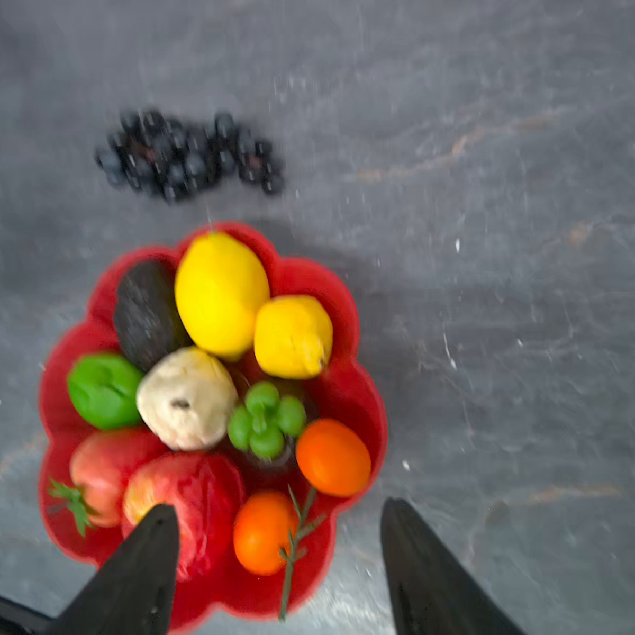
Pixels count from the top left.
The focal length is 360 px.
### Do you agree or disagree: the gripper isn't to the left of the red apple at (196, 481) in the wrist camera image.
agree

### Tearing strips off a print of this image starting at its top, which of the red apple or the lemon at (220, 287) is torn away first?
the lemon

